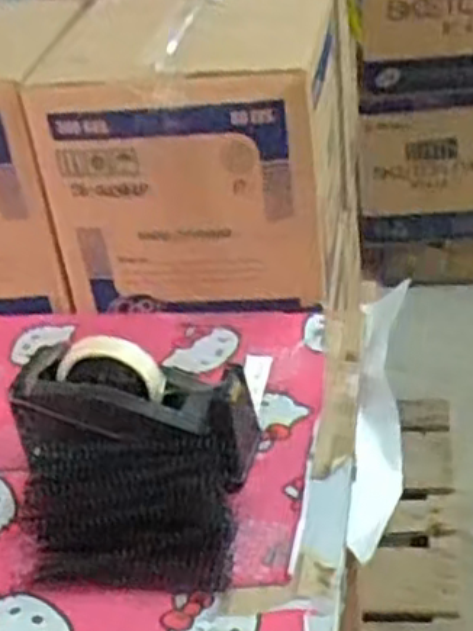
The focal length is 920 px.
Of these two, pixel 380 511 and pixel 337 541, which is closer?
pixel 337 541

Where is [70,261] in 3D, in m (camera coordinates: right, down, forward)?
(-0.177, -0.055, 1.005)

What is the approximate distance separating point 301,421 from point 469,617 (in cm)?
72.0

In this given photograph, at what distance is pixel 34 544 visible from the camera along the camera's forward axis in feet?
2.345

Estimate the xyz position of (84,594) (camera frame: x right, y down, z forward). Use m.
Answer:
(-0.117, 0.215, 0.696)

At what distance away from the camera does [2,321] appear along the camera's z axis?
102.7 centimetres

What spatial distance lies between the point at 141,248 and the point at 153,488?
328 millimetres

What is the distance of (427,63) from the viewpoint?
77.99 inches

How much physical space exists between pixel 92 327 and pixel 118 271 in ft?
0.234

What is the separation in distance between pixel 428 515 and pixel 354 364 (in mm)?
738

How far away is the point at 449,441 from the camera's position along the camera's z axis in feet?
5.598

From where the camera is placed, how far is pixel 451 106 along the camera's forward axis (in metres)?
1.998

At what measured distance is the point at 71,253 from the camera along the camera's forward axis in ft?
3.273

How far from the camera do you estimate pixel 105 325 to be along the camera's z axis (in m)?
1.024

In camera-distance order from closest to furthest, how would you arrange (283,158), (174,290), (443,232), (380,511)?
(283,158) < (174,290) < (380,511) < (443,232)

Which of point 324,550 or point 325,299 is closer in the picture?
point 324,550

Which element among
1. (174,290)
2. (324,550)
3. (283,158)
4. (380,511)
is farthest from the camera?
(380,511)

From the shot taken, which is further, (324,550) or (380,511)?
(380,511)

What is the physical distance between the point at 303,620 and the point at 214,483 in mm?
130

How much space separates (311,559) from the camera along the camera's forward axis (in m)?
0.692

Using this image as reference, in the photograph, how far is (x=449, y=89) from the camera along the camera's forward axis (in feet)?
6.491

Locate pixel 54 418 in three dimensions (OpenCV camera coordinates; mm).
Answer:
(-151, 86, 766)

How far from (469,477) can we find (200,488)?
3.511 feet
